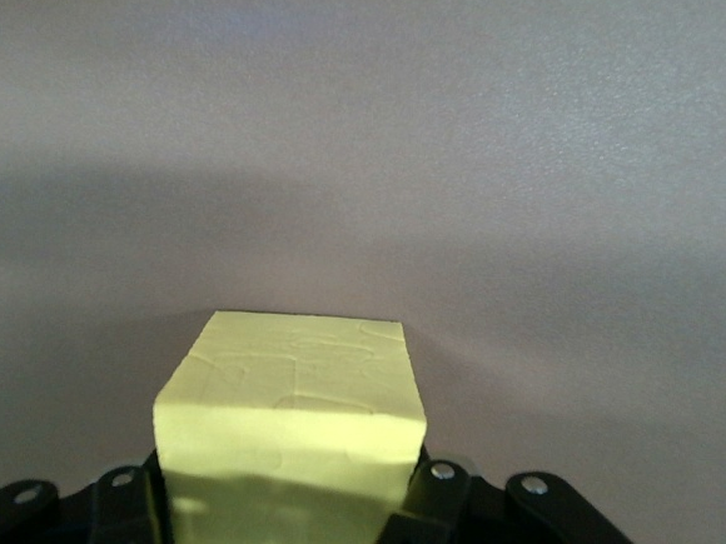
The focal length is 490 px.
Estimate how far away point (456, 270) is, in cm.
16.1
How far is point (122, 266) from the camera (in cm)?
16.9
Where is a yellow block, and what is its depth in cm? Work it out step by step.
Position in the image: (291, 419)
Endpoints: (154, 427), (424, 427)
Apparent span = 424 - 154 = 270 px
Real span ≈ 6.2 cm
Depth = focal length * real span / apparent span = 490 * 6.2 / 270 = 11.3 cm
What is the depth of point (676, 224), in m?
0.154
